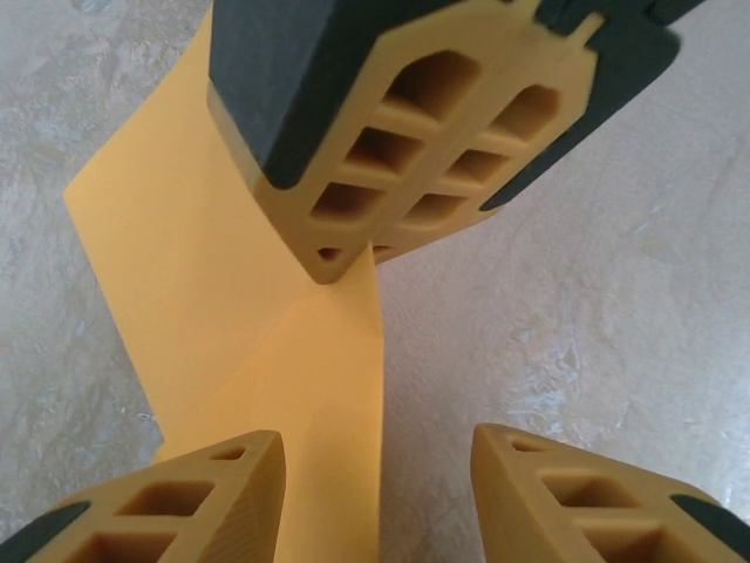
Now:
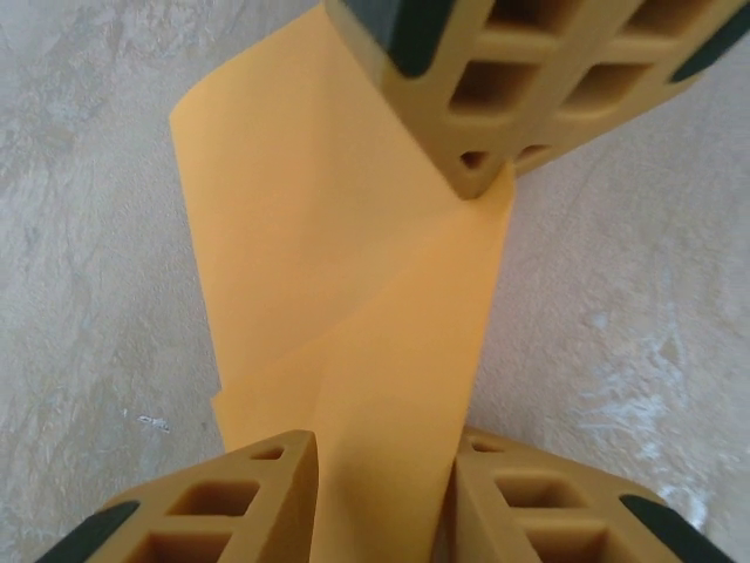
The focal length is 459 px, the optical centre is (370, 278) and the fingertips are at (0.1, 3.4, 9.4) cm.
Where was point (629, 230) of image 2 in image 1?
[545, 271]
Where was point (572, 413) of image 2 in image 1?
[503, 403]
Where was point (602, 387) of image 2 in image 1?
[525, 384]
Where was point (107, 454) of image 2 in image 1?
[104, 448]
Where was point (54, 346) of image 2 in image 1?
[45, 351]
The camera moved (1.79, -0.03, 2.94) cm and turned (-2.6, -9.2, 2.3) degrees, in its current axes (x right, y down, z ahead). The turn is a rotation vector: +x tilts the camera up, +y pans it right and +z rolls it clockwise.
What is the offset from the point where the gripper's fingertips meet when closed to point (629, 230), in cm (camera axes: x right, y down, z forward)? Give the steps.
Same point in image 1: (545, 271)
Lens distortion: small
Corrected for the turn = (545, 271) rotated by (2.6, 9.2, -2.3) degrees = (635, 240)
Shift in y = 240 - 230 = 10 px
Pixels from centre = 240 - 278 = -38 px
Depth = (focal length * move down - pixels from centre * move ahead) / shift = (459 * (-0.03) - (-38) * 2.94) / 10 = (-13.77 - (-111.72)) / 10 = 97.95 / 10 = 9.8 cm
Right of the camera = (x - centre x) * depth / focal length = (629 - 370) * 9.8 / 459 = 5.5 cm
Down from the camera = (y - centre y) * depth / focal length = (230 - 278) * 9.8 / 459 = -1.0 cm
Offset = (right, down, depth) - fingertips = (5.5, -1.0, 9.8) - (0.1, 3.4, 9.4) = (5.4, -4.4, 0.4) cm
Between the fingers? no
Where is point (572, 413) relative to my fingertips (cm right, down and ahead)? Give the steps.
Same point in image 1: (503, 403)
Lens distortion: small
Corrected for the turn = (503, 403) rotated by (2.6, 9.2, -2.3) degrees = (590, 381)
Shift in y = 381 - 413 = -32 px
Pixels from centre = 381 - 278 = 103 px
Depth = (focal length * move down - pixels from centre * move ahead) / shift = (459 * (-0.03) - 103 * 2.94) / (-32) = (-13.77 - 302.82) / (-32) = -316.59 / (-32) = 9.9 cm
Right of the camera = (x - centre x) * depth / focal length = (572 - 370) * 9.9 / 459 = 4.4 cm
Down from the camera = (y - centre y) * depth / focal length = (413 - 278) * 9.9 / 459 = 2.9 cm
Offset = (right, down, depth) - fingertips = (4.4, 2.9, 9.9) - (0.1, 3.4, 9.4) = (4.3, -0.5, 0.5) cm
Between the fingers? maybe
